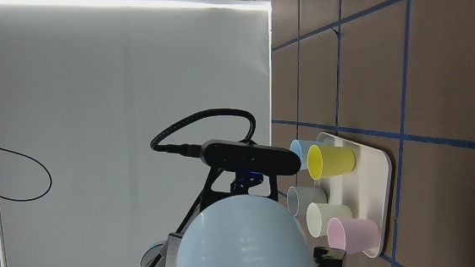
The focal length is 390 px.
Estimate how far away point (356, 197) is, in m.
0.863
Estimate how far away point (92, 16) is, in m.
1.441
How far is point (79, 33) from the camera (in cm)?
144.7
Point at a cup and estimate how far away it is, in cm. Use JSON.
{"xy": [327, 160], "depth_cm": 84.3}
